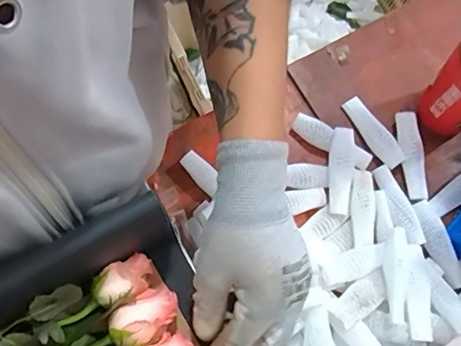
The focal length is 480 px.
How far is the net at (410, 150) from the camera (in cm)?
49.4
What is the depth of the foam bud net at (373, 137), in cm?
50.0
